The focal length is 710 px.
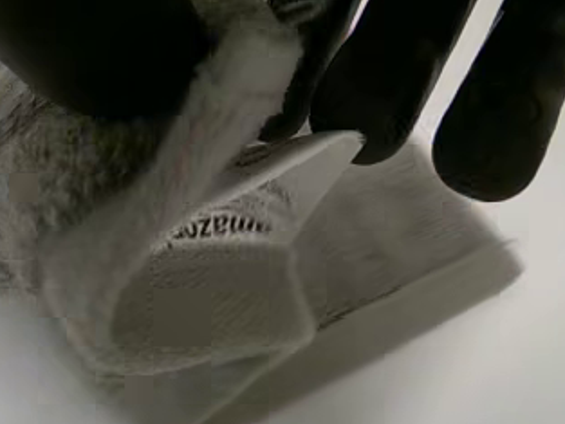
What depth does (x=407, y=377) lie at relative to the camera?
276mm

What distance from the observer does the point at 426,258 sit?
12.41 inches

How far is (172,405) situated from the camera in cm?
23.5

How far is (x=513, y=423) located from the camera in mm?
284

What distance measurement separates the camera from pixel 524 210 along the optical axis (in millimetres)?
364

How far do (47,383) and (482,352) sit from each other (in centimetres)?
17.3

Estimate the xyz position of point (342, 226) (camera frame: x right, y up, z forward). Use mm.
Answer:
(25, -6, 308)

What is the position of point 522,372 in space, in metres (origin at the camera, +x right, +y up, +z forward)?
(0.100, -0.067, 0.300)

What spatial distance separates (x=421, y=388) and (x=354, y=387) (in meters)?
0.03

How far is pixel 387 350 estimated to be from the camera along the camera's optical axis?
0.917 ft

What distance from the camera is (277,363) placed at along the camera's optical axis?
250 millimetres

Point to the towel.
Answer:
(179, 257)

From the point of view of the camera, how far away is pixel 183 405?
0.775ft
